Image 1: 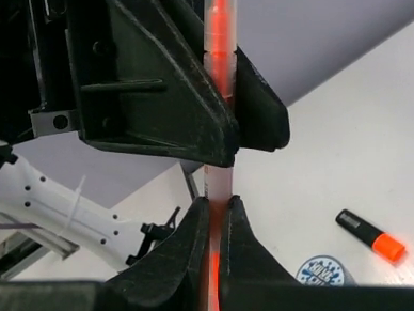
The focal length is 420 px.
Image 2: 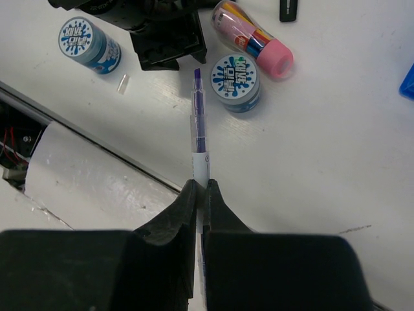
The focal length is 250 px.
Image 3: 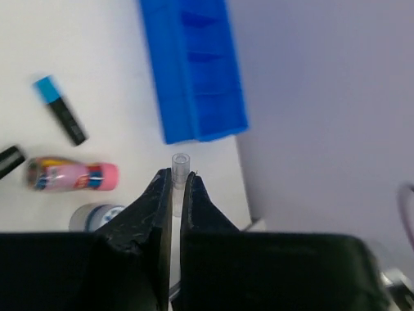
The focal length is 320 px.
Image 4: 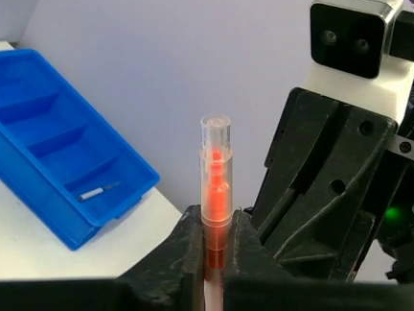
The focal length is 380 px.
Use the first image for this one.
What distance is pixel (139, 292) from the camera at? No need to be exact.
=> Around 70 millimetres
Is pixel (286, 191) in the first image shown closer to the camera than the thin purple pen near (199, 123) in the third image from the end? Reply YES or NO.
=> NO
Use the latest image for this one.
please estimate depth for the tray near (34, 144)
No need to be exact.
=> Around 630 millimetres
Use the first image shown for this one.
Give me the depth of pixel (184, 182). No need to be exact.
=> Around 828 millimetres
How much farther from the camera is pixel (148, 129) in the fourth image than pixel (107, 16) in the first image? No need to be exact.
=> 680 millimetres
